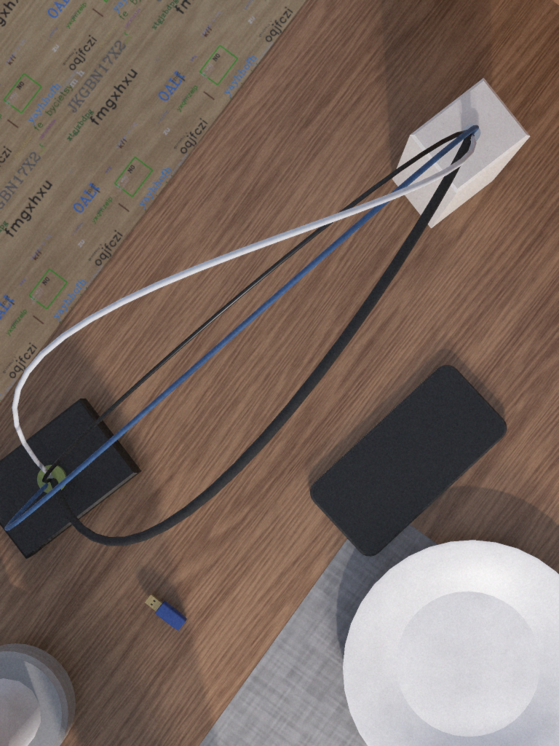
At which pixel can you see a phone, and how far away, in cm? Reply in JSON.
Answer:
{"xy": [407, 460], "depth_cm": 84.4}

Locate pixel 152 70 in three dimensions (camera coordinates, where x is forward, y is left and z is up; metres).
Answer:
(1.558, 0.190, 0.453)

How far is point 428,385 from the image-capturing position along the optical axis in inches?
33.30

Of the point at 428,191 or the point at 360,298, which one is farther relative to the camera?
the point at 360,298

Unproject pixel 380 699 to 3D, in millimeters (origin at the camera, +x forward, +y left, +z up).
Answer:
(834, -81, -262)

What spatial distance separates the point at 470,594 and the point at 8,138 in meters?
1.05

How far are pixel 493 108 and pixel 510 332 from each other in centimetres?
20.7

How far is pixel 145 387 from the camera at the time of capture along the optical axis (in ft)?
2.82

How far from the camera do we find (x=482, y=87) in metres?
0.72

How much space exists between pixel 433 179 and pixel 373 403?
314 mm

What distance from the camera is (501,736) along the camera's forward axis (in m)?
0.84

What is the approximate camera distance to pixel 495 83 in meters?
0.86

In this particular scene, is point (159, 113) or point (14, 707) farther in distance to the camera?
point (159, 113)

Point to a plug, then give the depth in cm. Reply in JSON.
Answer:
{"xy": [167, 612], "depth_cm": 84.0}

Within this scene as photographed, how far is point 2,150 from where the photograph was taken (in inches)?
61.36

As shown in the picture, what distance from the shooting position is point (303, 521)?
853 mm

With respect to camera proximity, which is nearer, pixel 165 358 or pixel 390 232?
pixel 165 358

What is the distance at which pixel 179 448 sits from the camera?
0.86m
